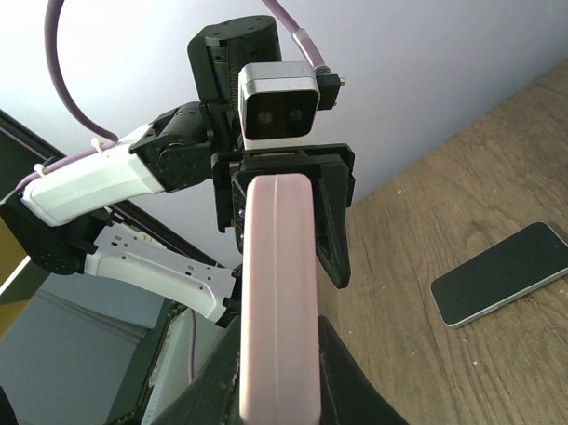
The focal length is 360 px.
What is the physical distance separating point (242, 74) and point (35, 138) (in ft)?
2.352

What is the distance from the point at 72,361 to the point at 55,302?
1.704ft

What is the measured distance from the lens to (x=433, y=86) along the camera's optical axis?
2.110ft

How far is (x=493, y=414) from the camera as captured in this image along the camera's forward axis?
332 millimetres

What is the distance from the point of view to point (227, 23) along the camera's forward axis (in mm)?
295

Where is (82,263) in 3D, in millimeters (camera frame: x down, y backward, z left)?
(66, -461, 259)

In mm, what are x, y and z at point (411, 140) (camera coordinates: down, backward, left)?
(-139, -706, -247)

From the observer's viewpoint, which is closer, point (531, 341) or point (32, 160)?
point (531, 341)

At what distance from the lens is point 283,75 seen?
20.1 cm

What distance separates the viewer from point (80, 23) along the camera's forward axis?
1.953ft

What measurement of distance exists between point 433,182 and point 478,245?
6.29 inches

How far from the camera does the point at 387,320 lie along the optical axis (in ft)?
1.589

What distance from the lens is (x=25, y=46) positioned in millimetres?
620

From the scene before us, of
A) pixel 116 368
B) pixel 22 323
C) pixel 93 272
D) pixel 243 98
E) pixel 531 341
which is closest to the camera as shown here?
pixel 243 98

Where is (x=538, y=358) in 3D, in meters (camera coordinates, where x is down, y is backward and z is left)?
(0.134, -0.332, -0.233)

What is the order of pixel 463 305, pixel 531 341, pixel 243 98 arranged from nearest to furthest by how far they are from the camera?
pixel 243 98 < pixel 531 341 < pixel 463 305

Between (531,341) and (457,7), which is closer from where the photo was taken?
(531,341)

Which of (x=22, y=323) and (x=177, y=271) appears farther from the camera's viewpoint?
(x=22, y=323)

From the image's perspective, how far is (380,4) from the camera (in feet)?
1.872

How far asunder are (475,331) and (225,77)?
0.359 meters

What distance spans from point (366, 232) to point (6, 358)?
10.864ft

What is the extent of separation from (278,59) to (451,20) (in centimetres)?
44.6

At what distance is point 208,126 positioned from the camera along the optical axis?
1.026 feet
